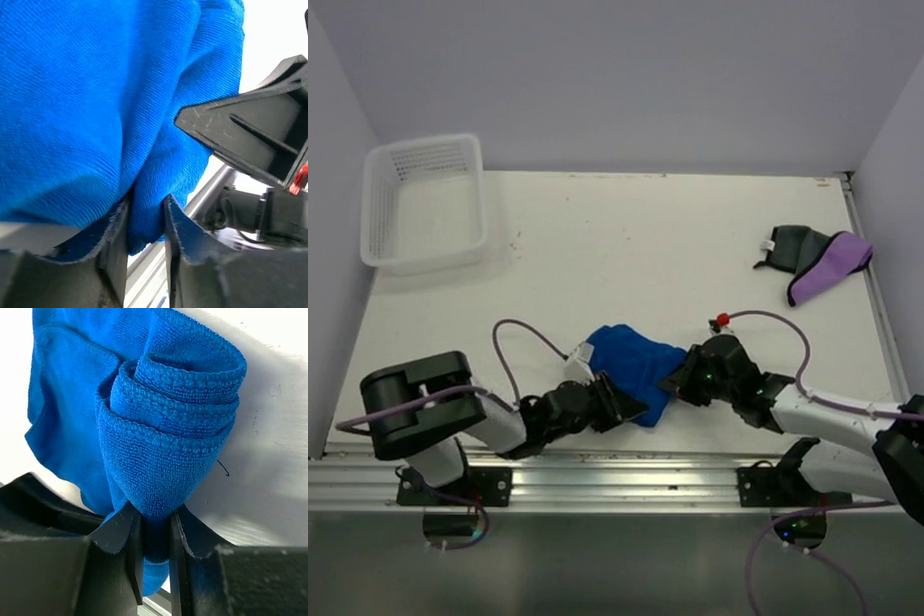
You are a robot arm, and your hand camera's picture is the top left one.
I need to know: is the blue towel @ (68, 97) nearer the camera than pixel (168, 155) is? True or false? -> True.
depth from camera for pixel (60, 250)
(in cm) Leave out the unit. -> 7.2
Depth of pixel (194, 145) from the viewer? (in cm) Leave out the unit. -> 14.1
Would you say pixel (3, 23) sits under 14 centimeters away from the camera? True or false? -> True.
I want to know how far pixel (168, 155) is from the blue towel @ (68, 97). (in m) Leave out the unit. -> 0.060
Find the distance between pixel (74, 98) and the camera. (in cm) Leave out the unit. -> 10.8
